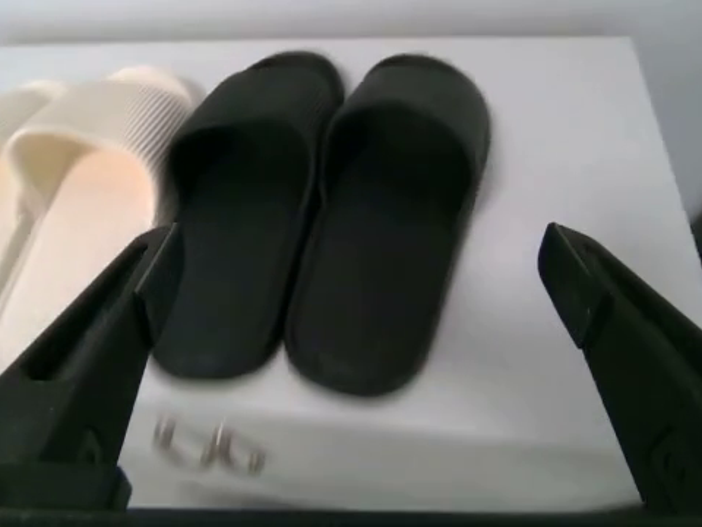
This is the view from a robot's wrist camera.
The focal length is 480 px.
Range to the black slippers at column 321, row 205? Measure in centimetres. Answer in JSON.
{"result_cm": 33.5}
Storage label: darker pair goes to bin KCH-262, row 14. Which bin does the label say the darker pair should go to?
Bin KCH-262
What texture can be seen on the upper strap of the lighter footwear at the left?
Fine ridged lines
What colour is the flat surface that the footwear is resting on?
The surface is white.
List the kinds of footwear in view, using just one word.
Slippers
